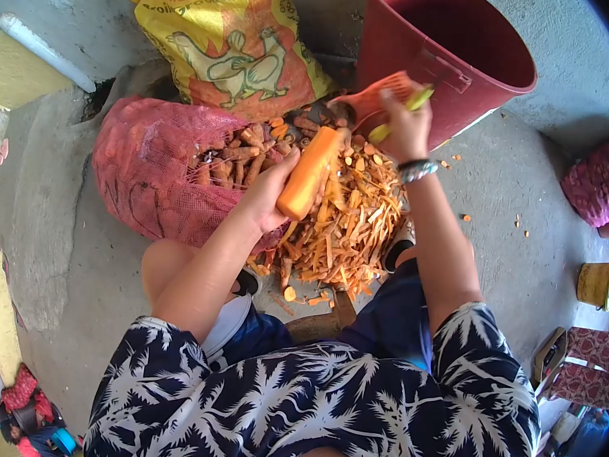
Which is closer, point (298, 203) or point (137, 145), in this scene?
point (298, 203)

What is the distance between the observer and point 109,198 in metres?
0.585

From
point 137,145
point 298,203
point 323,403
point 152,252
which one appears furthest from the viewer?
point 137,145

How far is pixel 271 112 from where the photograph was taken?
71.2cm

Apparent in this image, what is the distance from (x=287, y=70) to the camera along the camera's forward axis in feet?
2.013

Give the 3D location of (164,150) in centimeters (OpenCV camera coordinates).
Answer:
(-37.7, -21.7, 57.8)

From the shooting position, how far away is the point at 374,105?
12.19 inches

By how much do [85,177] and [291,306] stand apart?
1145mm

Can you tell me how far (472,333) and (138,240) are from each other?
1.061 metres

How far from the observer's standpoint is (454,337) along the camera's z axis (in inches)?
8.74

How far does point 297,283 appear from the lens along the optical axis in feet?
2.606

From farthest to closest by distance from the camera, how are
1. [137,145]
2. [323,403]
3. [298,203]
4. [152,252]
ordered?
[137,145], [152,252], [298,203], [323,403]

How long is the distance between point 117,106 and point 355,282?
40.46 inches

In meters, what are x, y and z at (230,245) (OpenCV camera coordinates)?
(-0.090, 0.021, 0.294)

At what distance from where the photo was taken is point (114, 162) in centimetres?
53.8

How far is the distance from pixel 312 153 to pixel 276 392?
0.888 ft

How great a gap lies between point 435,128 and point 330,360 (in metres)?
0.577

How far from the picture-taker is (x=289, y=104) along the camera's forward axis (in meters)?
0.714

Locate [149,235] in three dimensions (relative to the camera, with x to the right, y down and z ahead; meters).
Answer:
(-0.457, 0.022, 0.634)

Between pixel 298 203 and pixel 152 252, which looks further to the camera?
pixel 152 252

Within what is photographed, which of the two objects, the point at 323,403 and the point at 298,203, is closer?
the point at 323,403

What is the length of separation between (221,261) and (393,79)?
33.7cm

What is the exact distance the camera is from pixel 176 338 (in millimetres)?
235
